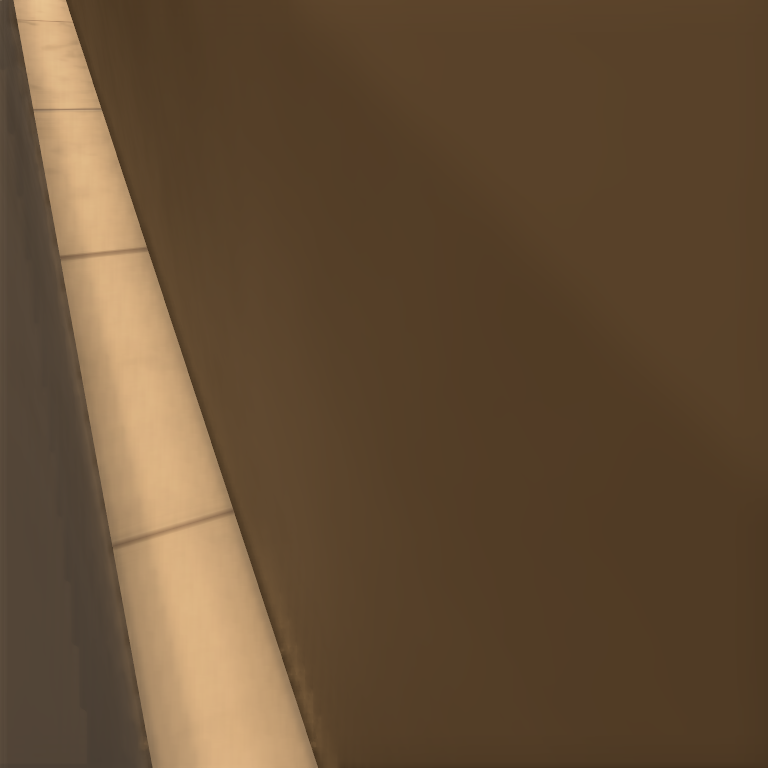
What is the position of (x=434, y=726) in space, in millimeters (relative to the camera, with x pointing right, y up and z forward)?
(13, -88, 149)

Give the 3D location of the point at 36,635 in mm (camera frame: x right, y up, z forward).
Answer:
(-72, -52, 121)

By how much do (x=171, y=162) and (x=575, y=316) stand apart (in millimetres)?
328

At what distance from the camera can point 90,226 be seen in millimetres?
603

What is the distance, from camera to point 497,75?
7.8 cm

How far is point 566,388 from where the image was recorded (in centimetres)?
7.9

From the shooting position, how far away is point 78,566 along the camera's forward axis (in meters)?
0.205

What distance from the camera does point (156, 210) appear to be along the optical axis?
0.456 metres

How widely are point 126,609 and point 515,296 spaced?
35.9 cm

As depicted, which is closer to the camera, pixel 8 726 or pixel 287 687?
pixel 8 726

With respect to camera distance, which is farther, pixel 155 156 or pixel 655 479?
pixel 155 156

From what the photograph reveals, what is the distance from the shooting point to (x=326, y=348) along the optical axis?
163mm

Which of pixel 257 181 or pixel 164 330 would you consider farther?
pixel 164 330

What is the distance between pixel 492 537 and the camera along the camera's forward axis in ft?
0.341

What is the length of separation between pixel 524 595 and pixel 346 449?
0.077m

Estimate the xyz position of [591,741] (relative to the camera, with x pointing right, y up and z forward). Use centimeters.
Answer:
(3.2, -5.5, 9.0)

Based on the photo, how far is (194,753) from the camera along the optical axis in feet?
1.031

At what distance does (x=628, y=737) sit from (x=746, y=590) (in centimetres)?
3.6

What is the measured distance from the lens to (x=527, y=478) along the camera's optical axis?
0.091 metres

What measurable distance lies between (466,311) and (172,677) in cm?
33.1

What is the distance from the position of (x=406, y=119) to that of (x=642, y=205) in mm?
53

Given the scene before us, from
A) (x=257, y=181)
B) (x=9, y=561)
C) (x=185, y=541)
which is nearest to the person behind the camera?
(x=9, y=561)

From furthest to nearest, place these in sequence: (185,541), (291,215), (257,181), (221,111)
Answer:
1. (185,541)
2. (221,111)
3. (257,181)
4. (291,215)
